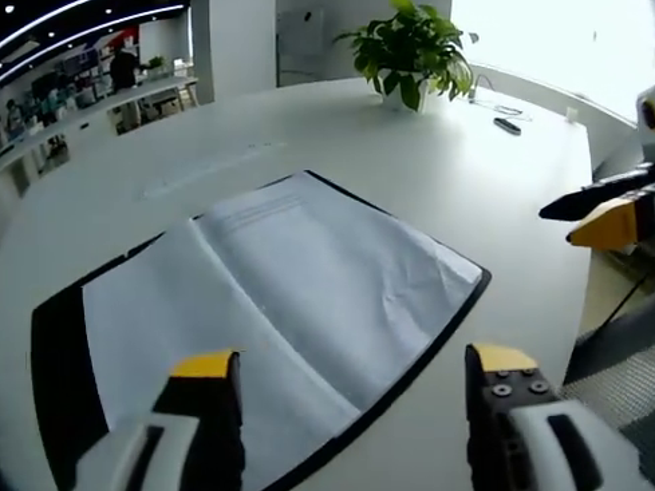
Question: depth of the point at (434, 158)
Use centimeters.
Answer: 48.9 cm

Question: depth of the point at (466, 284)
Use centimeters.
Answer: 24.4 cm

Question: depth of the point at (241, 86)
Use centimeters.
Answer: 243.9 cm

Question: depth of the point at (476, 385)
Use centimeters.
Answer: 7.9 cm

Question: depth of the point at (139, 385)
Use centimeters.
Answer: 17.7 cm

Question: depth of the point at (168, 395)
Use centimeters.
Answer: 7.0 cm

